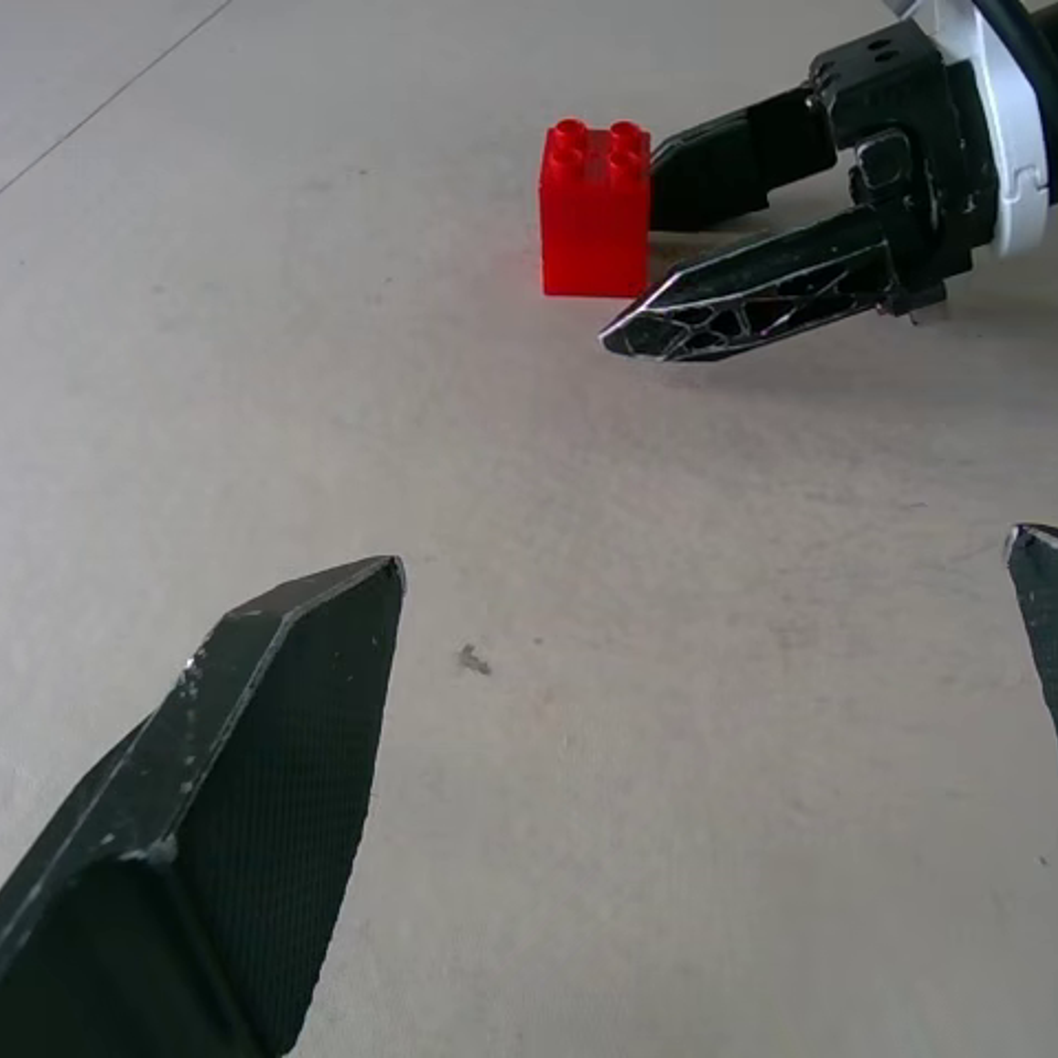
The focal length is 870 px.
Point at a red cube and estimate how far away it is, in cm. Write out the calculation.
Position in the image: (596, 203)
Edge pixels: (590, 295), (597, 128)
Apparent size = √((597 − 590)² + (295 − 128)²) = 167 px
Real size ≈ 4.7 cm
Depth = focal length × real size ÷ apparent size = 870 × 4.7 ÷ 167 = 24.5 cm
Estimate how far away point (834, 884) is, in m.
0.16
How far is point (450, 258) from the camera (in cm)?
28.0
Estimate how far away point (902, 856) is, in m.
0.16
